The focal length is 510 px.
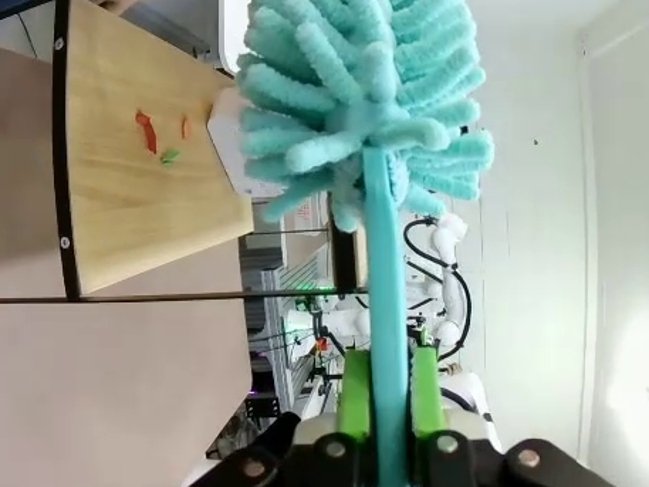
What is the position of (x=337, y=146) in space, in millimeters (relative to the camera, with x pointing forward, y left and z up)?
(130, -3, 25)

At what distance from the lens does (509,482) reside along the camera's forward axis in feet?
0.290

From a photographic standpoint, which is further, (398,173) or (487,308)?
(487,308)

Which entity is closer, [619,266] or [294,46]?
[294,46]

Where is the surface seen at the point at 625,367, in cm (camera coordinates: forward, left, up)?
(290.0, -196.6, -81.6)

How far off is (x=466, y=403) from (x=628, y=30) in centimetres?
252.5

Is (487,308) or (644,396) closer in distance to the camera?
(644,396)

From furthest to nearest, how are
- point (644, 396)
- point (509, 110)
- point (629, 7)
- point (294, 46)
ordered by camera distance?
point (509, 110) → point (644, 396) → point (629, 7) → point (294, 46)

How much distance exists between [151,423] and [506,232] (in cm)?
330.4

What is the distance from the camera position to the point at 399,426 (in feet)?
0.373

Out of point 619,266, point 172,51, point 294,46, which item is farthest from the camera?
point 619,266

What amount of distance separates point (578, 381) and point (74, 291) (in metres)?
4.065

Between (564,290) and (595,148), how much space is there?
3.554ft

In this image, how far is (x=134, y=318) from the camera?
2.161ft

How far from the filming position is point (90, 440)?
20.48 inches

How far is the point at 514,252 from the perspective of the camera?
356.4 cm

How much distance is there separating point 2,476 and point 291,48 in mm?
456

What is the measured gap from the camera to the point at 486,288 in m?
3.647

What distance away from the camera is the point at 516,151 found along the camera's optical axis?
3460 mm

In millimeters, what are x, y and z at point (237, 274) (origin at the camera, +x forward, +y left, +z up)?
(1101, 189, -67)

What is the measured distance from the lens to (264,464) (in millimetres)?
94

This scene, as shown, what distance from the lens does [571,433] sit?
3668 millimetres

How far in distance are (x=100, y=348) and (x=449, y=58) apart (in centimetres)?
55.8
